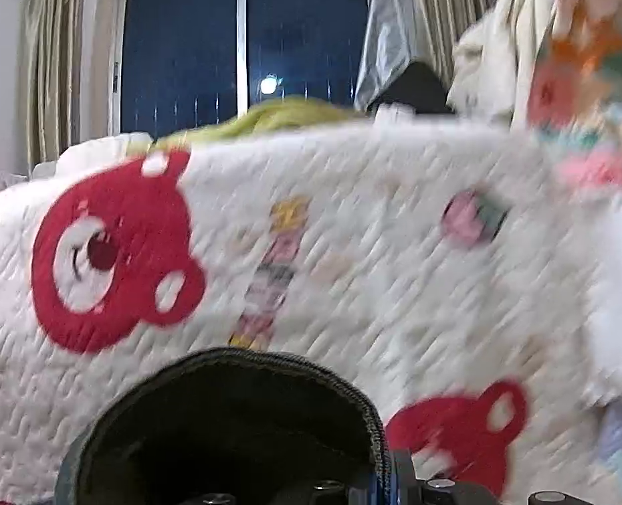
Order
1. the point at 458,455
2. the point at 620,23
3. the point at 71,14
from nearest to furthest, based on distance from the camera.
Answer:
the point at 458,455 → the point at 620,23 → the point at 71,14

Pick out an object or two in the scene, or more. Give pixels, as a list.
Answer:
- dark window (243,32)

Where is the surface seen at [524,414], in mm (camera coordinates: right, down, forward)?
(245, 183, 516)

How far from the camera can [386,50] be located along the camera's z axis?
2389 mm

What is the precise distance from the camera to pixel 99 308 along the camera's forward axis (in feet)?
1.750

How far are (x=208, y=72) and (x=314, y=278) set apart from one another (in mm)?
2270

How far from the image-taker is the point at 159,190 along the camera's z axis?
1.825ft

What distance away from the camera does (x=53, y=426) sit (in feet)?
1.715

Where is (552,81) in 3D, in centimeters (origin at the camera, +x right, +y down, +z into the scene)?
(44.9, -35.7, 85.9)

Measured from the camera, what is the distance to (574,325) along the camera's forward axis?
20.13 inches

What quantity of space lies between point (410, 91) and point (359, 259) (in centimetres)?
164.2

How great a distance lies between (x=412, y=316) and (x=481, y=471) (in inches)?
7.73

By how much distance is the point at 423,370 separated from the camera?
50.0 cm

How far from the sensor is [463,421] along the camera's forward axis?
0.495 meters

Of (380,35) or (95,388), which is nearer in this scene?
(95,388)

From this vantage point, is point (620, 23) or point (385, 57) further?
point (385, 57)

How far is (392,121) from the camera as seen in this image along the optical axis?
0.577 m

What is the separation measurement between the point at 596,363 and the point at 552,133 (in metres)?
0.301
